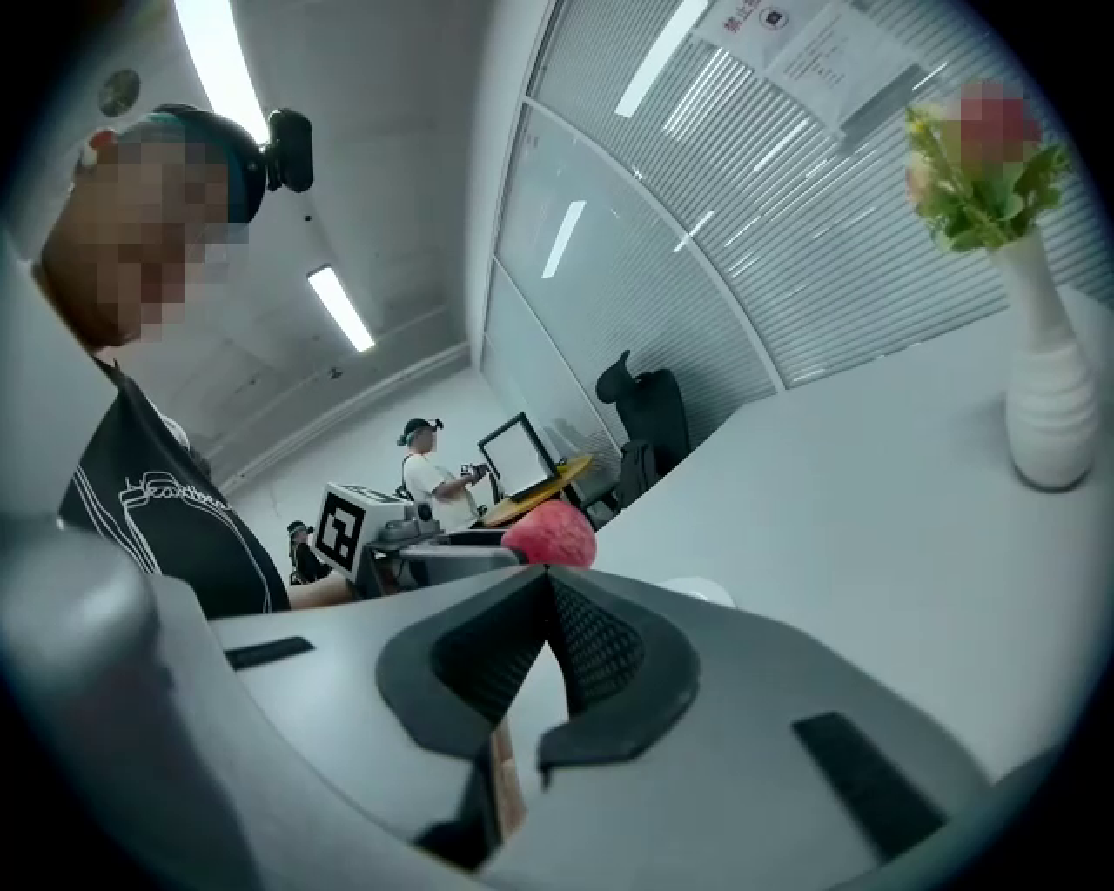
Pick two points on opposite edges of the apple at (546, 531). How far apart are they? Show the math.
Real size ≈ 6.3 cm
Opposite edges: (509, 528), (596, 536)
Size in pixels = sqrt((596 - 509)^2 + (536 - 528)^2) = 87 px
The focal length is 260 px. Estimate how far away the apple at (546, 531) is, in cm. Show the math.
Distance = focal length * real size / size in pixels = 260 * 6.3 / 87 = 18.8 cm
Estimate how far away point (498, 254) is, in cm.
174.3
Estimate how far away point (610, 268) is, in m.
1.039
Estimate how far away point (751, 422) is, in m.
0.652
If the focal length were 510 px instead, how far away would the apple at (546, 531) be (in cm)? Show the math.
Distance = focal length * real size / size in pixels = 510 * 6.3 / 87 = 36.9 cm
